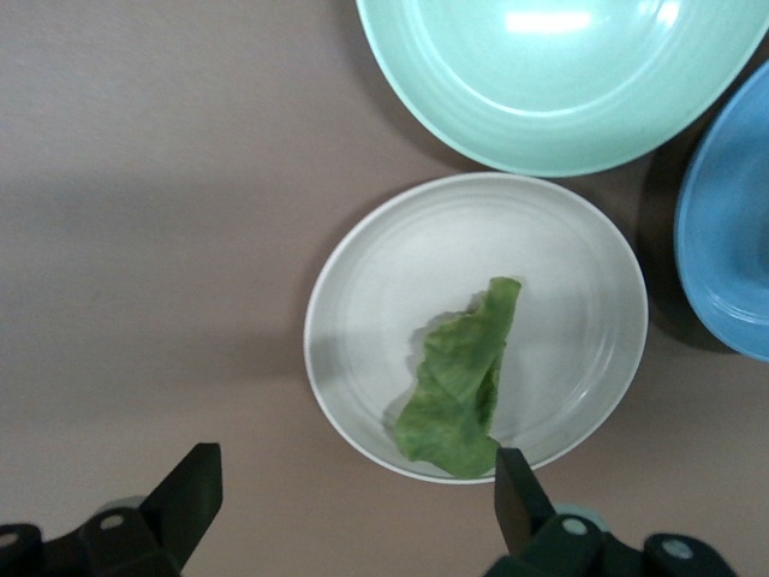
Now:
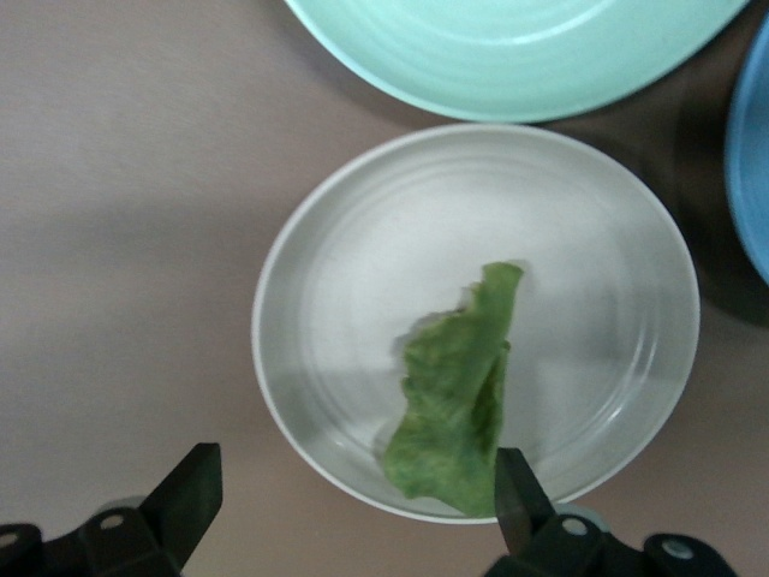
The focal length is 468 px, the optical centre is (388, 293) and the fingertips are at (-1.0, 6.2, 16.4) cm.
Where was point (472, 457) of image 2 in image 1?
[472, 427]
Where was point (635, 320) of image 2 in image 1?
[599, 331]
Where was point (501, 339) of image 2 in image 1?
[503, 337]
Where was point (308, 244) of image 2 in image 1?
[357, 249]
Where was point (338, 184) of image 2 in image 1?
[392, 207]
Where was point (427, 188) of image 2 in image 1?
[456, 214]
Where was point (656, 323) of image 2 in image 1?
[615, 335]
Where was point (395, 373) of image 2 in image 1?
[412, 357]
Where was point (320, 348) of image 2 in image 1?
[351, 332]
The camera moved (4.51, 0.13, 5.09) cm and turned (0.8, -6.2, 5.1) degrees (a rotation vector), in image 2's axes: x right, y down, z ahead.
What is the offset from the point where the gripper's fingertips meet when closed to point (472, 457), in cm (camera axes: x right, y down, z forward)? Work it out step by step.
Match in image 1: (472, 427)
Lens distortion: small
Corrected for the turn = (472, 427) rotated by (-0.8, 6.2, -5.1) degrees = (538, 427)
Parallax in x = 538 - 472 = 66 px
Pixels from centre = 538 - 388 = 150 px
Depth = (focal length * move right - pixels from centre * move ahead) / parallax = (468 * 4.51 - 150 * 5.09) / 66 = (2110.68 - 763.5) / 66 = 1347.18 / 66 = 20.4 cm
Right of the camera = (x - centre x) * depth / focal length = (472 - 388) * 20.4 / 468 = 3.7 cm
Down from the camera = (y - centre y) * depth / focal length = (457 - 293) * 20.4 / 468 = 7.1 cm
From the fingertips = (right, down, depth) - fingertips = (3.7, 7.1, 20.4) - (-1.0, 6.2, 16.4) = (4.7, 0.9, 4.0) cm
Would the fingertips close on that exact spot? no
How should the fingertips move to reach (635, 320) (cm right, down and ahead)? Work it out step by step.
Match in image 1: (599, 331)
Lens distortion: small
Corrected for the turn = (599, 331) rotated by (-0.8, 6.2, -5.1) degrees = (667, 318)
Parallax in x = 667 - 635 = 32 px
Pixels from centre = 667 - 388 = 279 px
Depth = (focal length * move right - pixels from centre * move ahead) / parallax = (468 * 4.51 - 279 * 5.09) / 32 = (2110.68 - 1420.11) / 32 = 690.57 / 32 = 21.6 cm
Right of the camera = (x - centre x) * depth / focal length = (635 - 388) * 21.6 / 468 = 11.4 cm
Down from the camera = (y - centre y) * depth / focal length = (320 - 293) * 21.6 / 468 = 1.2 cm
From the fingertips = (right, down, depth) - fingertips = (11.4, 1.2, 21.6) - (-1.0, 6.2, 16.4) = (12.4, -5.0, 5.2) cm
Would the fingertips close on that exact spot? no
